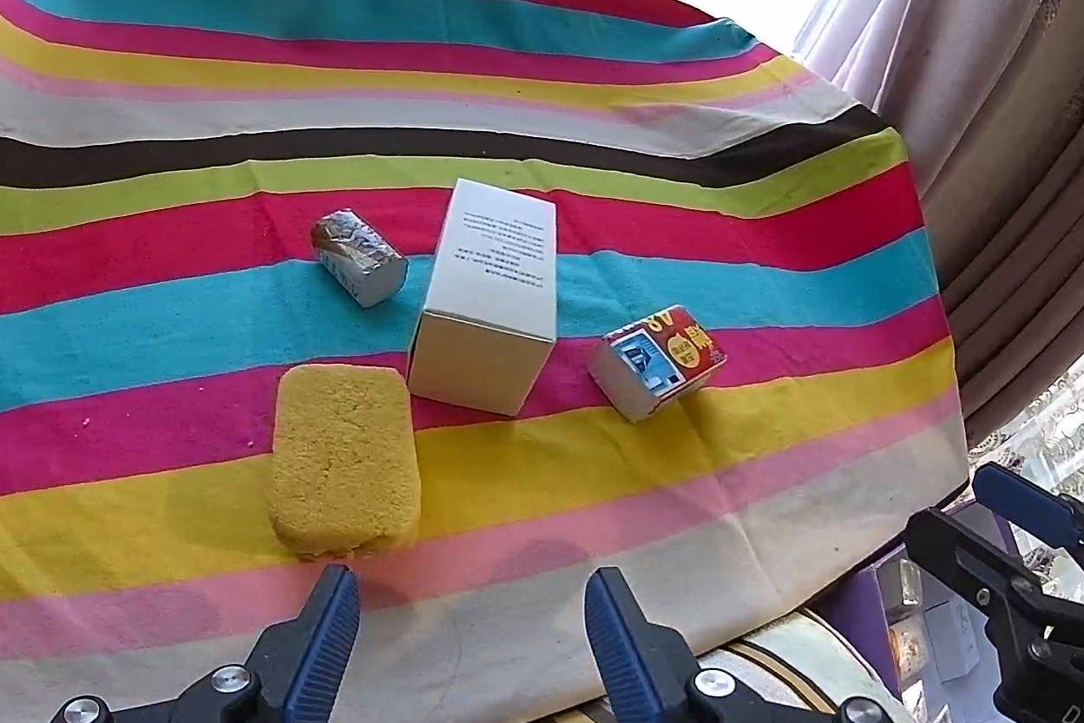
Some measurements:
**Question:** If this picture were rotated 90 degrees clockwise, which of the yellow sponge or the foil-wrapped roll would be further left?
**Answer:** the yellow sponge

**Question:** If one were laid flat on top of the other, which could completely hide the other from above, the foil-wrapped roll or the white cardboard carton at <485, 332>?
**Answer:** the white cardboard carton

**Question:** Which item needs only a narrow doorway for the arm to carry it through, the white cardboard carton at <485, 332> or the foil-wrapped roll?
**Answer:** the foil-wrapped roll

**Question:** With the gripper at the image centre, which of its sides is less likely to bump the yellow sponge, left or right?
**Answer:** right

